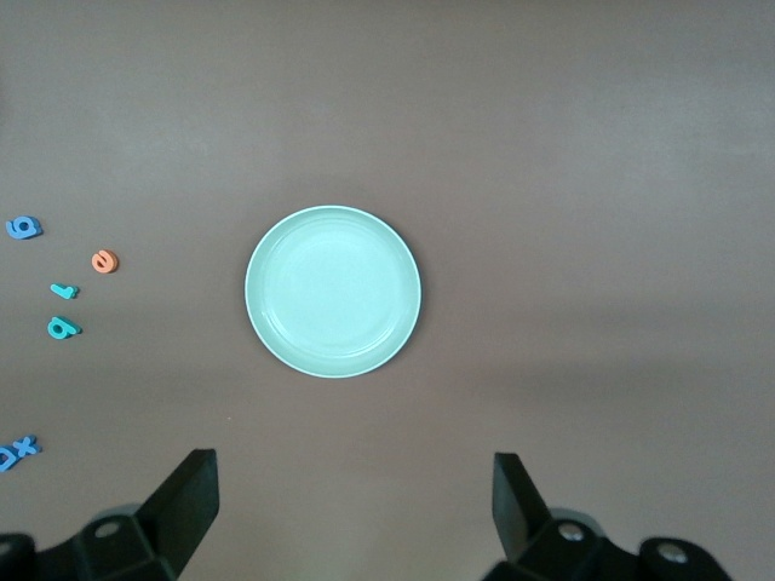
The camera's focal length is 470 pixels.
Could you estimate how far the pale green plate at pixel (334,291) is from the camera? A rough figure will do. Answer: 55 cm.
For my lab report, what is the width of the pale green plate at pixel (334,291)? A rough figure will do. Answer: 20 cm.
